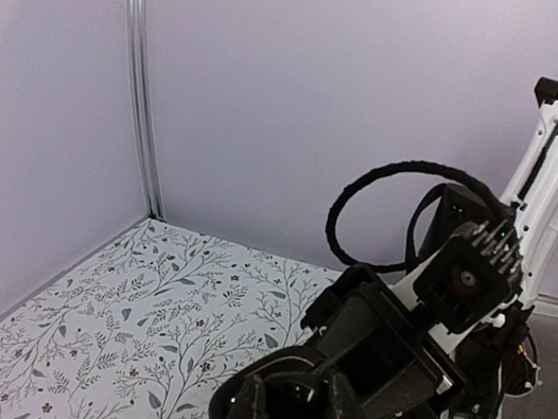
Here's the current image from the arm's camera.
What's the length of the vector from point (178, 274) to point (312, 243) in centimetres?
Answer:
Roughly 28.1 cm
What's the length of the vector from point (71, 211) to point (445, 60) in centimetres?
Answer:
Roughly 75.9 cm
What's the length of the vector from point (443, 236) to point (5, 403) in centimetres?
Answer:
Roughly 58.9 cm
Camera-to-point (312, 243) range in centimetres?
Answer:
Roughly 75.7 cm
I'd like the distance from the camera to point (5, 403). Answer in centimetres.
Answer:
Roughly 36.9 cm
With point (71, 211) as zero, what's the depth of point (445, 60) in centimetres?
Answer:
Roughly -17.0 cm
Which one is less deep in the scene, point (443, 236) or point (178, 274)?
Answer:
Point (443, 236)
